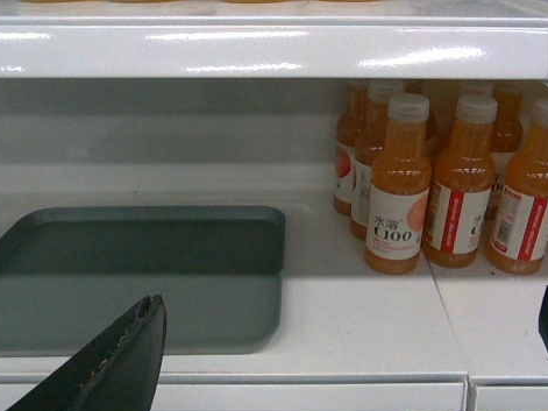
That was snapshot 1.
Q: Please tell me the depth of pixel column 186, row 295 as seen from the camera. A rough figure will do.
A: approx. 19 in
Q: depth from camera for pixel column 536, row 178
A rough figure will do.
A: approx. 18 in
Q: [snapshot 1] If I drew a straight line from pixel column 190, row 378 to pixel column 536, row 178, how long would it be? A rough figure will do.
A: approx. 15 in
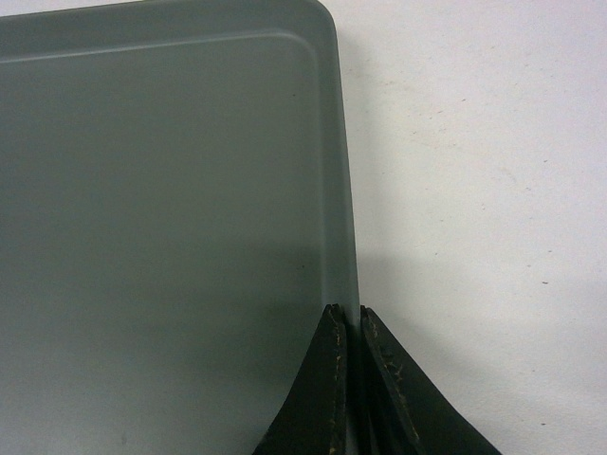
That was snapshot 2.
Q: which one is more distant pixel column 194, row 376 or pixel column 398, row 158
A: pixel column 398, row 158
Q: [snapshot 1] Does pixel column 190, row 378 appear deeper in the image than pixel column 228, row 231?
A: nope
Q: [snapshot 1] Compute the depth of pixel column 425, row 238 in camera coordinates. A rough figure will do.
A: approx. 21 in
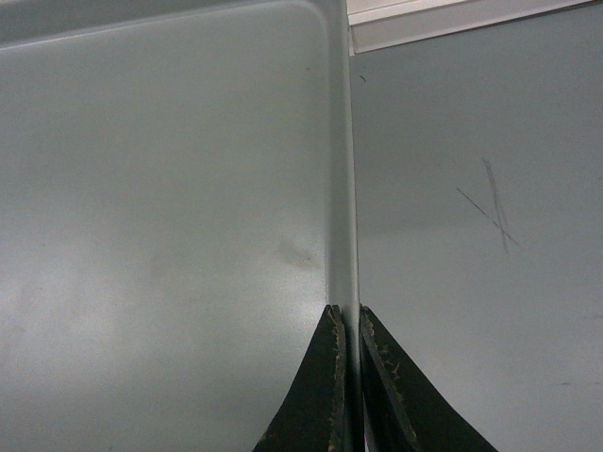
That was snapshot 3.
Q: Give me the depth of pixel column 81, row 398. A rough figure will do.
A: approx. 4 in
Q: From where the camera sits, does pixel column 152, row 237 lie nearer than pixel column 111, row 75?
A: yep
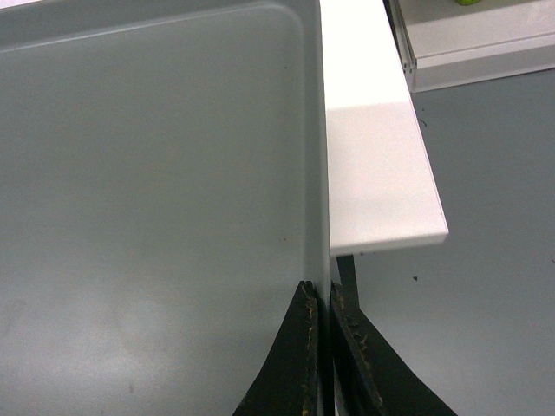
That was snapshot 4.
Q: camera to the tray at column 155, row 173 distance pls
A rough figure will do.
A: approx. 5 in
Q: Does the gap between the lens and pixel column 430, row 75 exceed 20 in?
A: yep
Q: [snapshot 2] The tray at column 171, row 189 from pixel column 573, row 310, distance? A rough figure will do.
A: approx. 5 in
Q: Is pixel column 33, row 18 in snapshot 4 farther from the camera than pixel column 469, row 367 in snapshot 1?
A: nope
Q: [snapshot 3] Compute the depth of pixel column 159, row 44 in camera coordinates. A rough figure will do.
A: approx. 6 in
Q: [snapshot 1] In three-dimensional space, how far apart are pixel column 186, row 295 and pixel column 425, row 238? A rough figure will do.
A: approx. 11 in
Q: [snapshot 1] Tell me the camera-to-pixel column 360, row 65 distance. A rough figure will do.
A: approx. 10 in
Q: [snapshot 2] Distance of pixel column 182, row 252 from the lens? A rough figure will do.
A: approx. 5 in
